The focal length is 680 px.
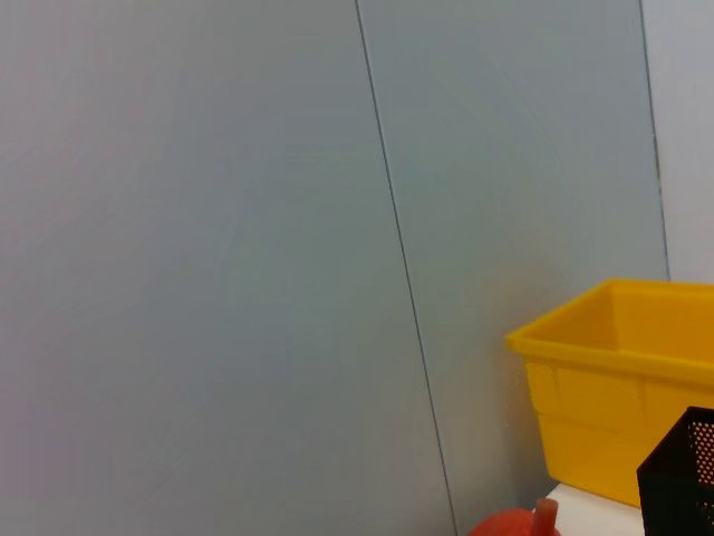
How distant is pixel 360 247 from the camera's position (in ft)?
1.322

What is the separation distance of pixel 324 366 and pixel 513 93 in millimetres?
263

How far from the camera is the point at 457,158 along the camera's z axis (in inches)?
18.28

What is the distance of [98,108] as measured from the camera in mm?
292

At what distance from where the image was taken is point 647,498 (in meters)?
0.313

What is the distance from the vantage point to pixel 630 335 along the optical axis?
544mm

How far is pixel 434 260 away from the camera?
0.450 m

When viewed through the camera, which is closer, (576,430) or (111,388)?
(111,388)

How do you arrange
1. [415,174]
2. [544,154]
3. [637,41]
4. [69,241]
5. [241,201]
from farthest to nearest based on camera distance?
[637,41] → [544,154] → [415,174] → [241,201] → [69,241]

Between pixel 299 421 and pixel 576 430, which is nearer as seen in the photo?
pixel 299 421

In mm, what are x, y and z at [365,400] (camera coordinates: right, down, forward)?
(10, 78, 410)

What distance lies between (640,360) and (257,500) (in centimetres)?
23.5

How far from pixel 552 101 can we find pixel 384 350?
0.267 meters

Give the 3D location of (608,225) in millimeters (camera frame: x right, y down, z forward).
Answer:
(237, -42, 624)

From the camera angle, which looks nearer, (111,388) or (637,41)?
(111,388)

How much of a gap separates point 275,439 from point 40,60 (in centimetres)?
21.3

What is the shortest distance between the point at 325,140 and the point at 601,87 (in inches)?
13.41

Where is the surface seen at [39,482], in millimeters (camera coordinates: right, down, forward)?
(-128, 87, 283)

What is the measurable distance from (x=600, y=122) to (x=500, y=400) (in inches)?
10.77

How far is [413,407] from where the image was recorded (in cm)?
44.0

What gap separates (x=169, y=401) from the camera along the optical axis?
1.052 feet

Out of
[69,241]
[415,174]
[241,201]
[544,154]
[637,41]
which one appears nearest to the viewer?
[69,241]

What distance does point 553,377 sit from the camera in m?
0.461
